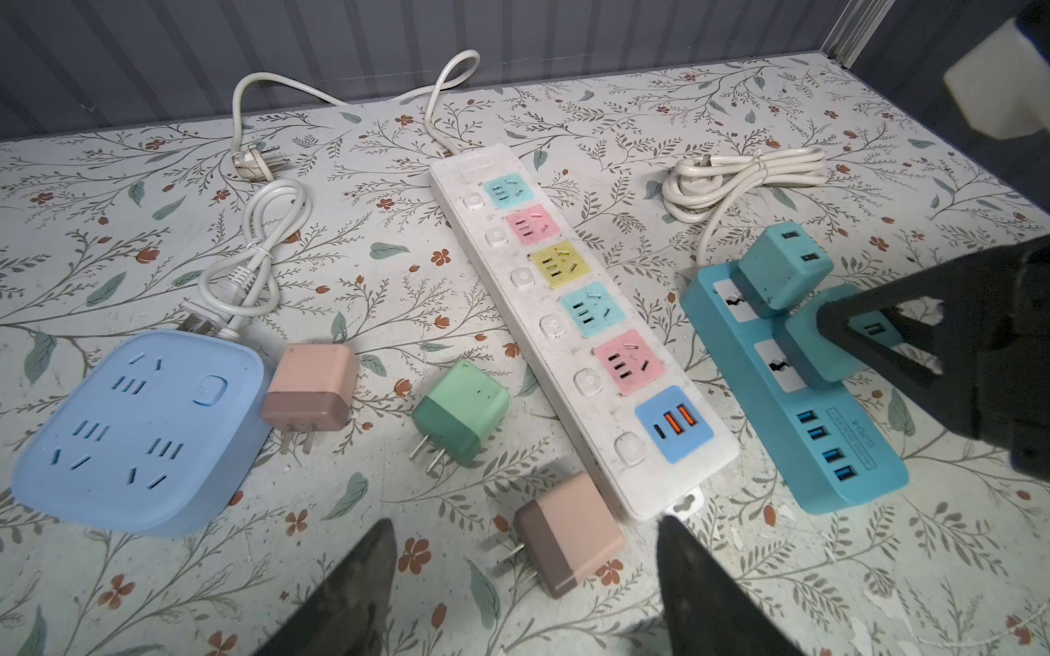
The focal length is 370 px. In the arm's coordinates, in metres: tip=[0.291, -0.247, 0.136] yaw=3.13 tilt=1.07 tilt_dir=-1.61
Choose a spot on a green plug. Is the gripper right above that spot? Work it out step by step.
Green plug: pixel (457, 415)
Where the gripper would land: (511, 572)
Offset right in the image ≈ -0.033 m
Offset up in the image ≈ 0.071 m
Image right, in the arm's axes = (cos(yaw), sin(yaw)) = (cos(3.13), sin(3.13)) = (-1.000, 0.012)
Image up, in the arm's axes = (-sin(yaw), cos(yaw)) = (-0.012, -1.000)
Move = offset right * image right + offset up * image up = -0.033 * (-1.000, 0.012) + 0.071 * (-0.012, -1.000) = (0.032, -0.071) m
Goal = tip + move = (0.291, -0.247) + (0.032, -0.071) = (0.323, -0.318) m
Length of the move = sqrt(0.032^2 + (-0.071)^2) = 0.078 m
Lined up (within 0.02 m)? 0.078 >= 0.02, so no
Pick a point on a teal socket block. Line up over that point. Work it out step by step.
Teal socket block: pixel (785, 265)
Where the gripper would land: (511, 572)
Offset right in the image ≈ 0.162 m
Offset up in the image ≈ 0.144 m
Image right, in the arm's axes = (cos(yaw), sin(yaw)) = (cos(3.13), sin(3.13)) = (-1.000, 0.012)
Image up, in the arm's axes = (-sin(yaw), cos(yaw)) = (-0.012, -1.000)
Move = offset right * image right + offset up * image up = 0.162 * (-1.000, 0.012) + 0.144 * (-0.012, -1.000) = (-0.164, -0.142) m
Goal = tip + move = (0.291, -0.247) + (-0.164, -0.142) = (0.127, -0.389) m
Length of the move = sqrt((-0.164)^2 + (-0.142)^2) = 0.217 m
Lined up already (within 0.02 m)? 0.217 >= 0.02, so no
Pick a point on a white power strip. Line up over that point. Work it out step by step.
White power strip: pixel (654, 440)
Where the gripper would land: (511, 572)
Offset right in the image ≈ 0.077 m
Offset up in the image ≈ 0.057 m
Image right, in the arm's axes = (cos(yaw), sin(yaw)) = (cos(3.13), sin(3.13)) = (-1.000, 0.012)
Image up, in the arm's axes = (-sin(yaw), cos(yaw)) = (-0.012, -1.000)
Move = offset right * image right + offset up * image up = 0.077 * (-1.000, 0.012) + 0.057 * (-0.012, -1.000) = (-0.078, -0.056) m
Goal = tip + move = (0.291, -0.247) + (-0.078, -0.056) = (0.213, -0.303) m
Length of the move = sqrt((-0.078)^2 + (-0.056)^2) = 0.096 m
Lined up already (within 0.02 m)? 0.096 >= 0.02, so no
